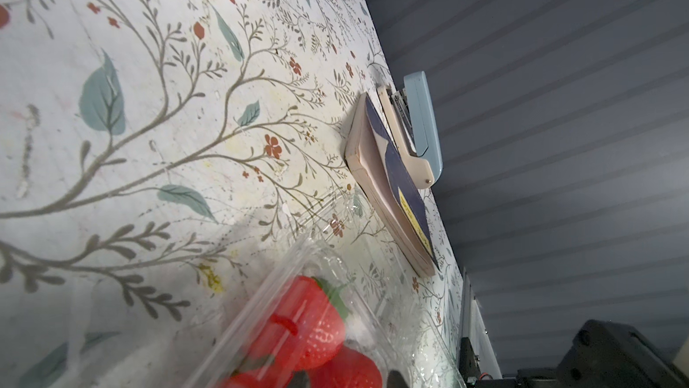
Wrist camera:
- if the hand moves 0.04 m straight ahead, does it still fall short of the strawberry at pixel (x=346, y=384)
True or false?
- false
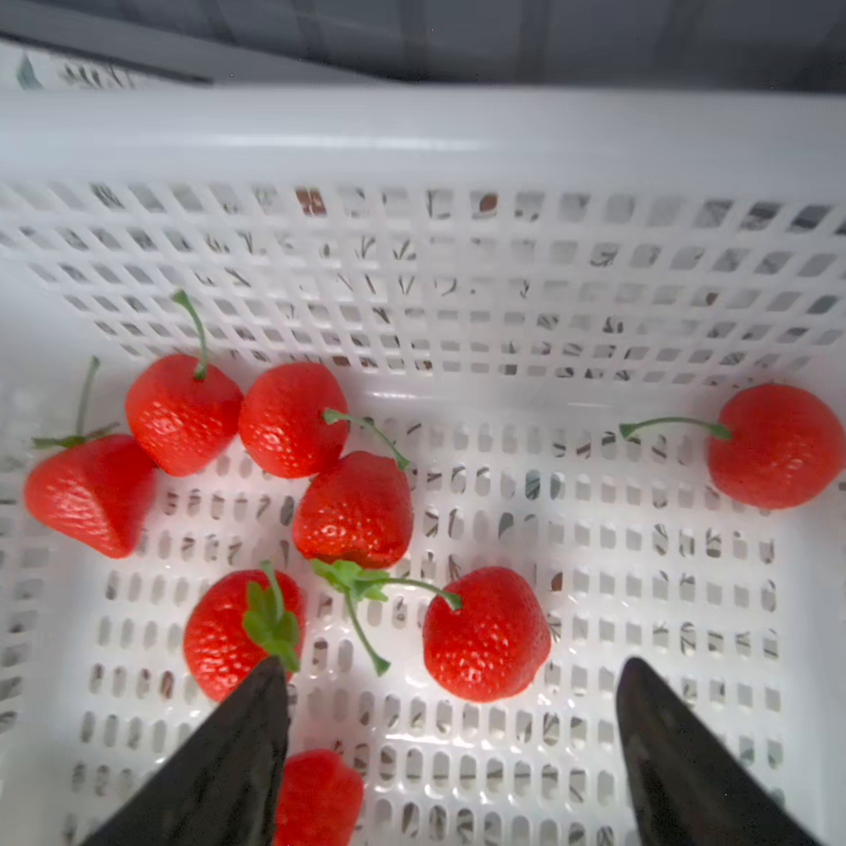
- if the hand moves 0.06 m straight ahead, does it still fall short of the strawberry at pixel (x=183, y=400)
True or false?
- true
